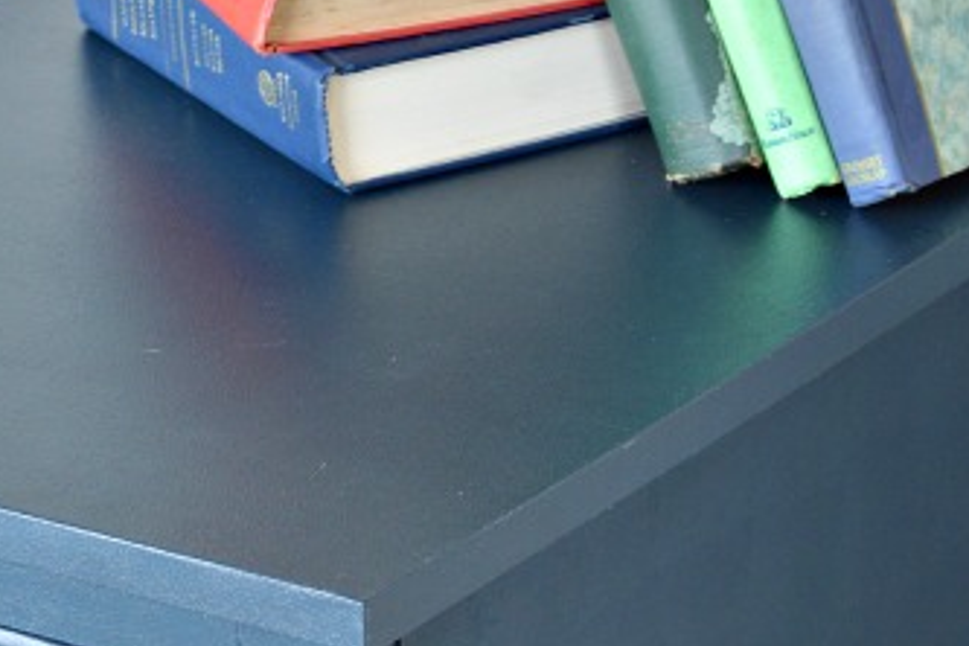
Is the gap between the camera and the blue hardcover book at 362,82 smaller than 4 m?
[A] Yes
[B] No
A
Is the gap between the camera and the surface at 123,48 smaller than 3 m?
[A] No
[B] Yes
B
Is the gap between the camera and the surface at 702,344 smaller than 3 m?
[A] No
[B] Yes
B
Is the gap between the camera and the surface at 97,330 smaller than 3.2 m?
[A] No
[B] Yes
B
Is the gap between the camera and the surface at 472,458 smaller than 1.1 m?
[A] Yes
[B] No
B
Next, the distance between the blue hardcover book at 362,82 and the surface at 123,48.
[A] 0.20 m
[B] 0.10 m
[C] 0.02 m
[D] 0.04 m
A
